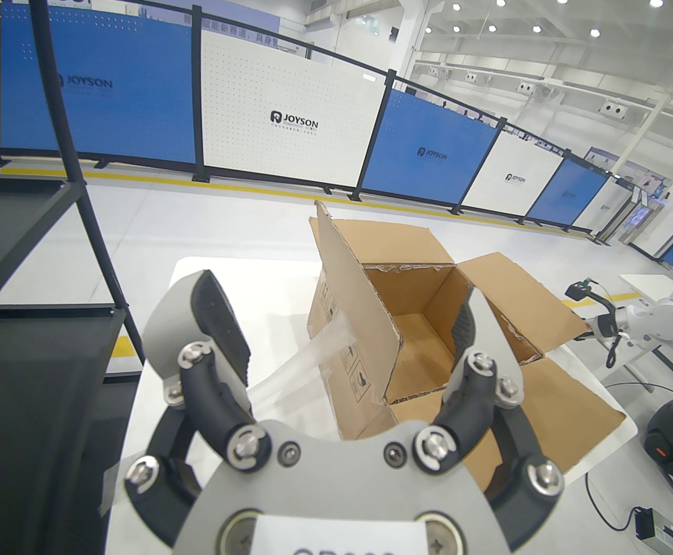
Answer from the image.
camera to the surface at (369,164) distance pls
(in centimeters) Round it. 251 cm
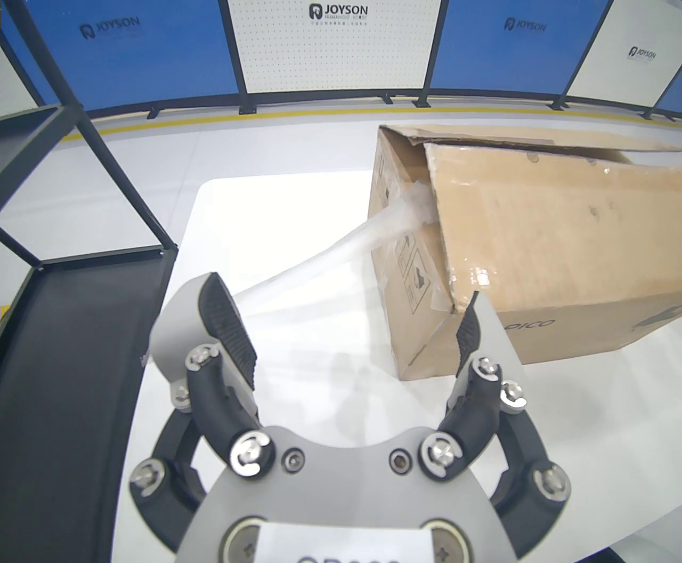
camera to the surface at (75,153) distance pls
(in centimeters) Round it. 159 cm
